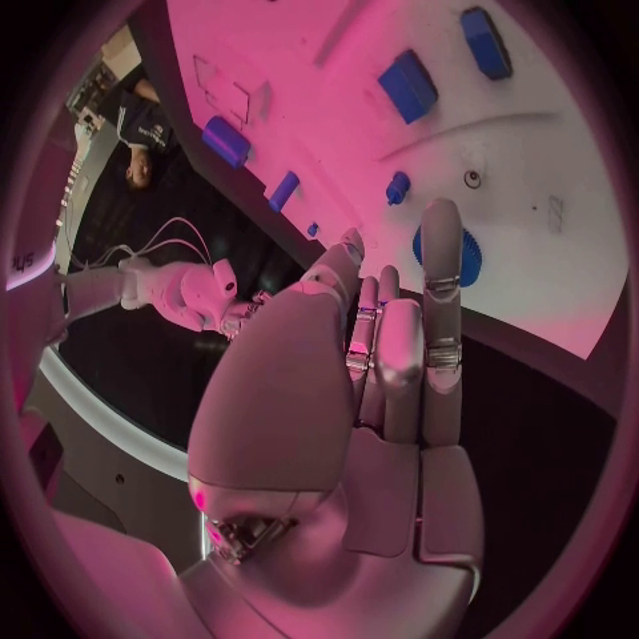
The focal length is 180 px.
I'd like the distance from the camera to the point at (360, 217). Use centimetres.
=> 18.8 centimetres.
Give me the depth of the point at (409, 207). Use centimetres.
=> 13.0 centimetres.
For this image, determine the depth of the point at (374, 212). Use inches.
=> 6.6 inches.
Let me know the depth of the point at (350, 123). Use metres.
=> 0.092 metres.
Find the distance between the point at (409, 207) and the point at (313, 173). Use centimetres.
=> 9.6 centimetres.
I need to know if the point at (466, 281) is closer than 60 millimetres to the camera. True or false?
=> False.
